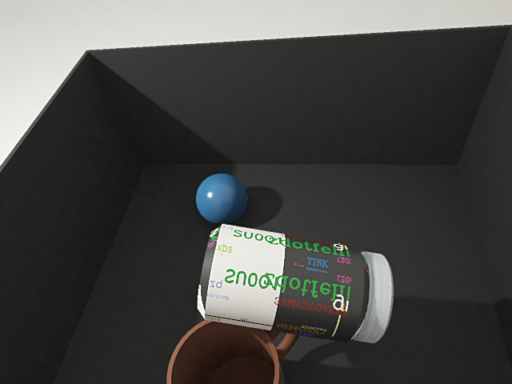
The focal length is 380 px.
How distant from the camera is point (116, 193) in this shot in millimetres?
449

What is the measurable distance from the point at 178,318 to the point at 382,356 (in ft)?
0.63

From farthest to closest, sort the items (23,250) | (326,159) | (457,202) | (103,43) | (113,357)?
(103,43) > (326,159) > (457,202) > (113,357) > (23,250)

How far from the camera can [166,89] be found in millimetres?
417

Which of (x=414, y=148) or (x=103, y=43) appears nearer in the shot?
(x=414, y=148)

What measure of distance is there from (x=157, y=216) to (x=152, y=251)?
0.05m

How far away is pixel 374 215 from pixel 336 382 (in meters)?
0.18

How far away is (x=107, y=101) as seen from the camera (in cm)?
42.8

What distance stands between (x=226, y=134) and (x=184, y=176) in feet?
0.28

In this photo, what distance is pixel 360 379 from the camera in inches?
12.51

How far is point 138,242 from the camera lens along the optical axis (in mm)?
438

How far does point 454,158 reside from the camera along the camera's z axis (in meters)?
0.44

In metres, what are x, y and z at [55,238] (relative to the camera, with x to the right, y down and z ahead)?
(-0.184, 0.043, 0.351)

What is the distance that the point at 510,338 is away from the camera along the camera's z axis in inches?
12.23

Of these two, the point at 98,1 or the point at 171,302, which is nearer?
the point at 171,302

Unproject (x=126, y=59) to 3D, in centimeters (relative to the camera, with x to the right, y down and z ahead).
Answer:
(-13.4, -13.6, 39.4)

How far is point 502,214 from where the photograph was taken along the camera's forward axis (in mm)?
329
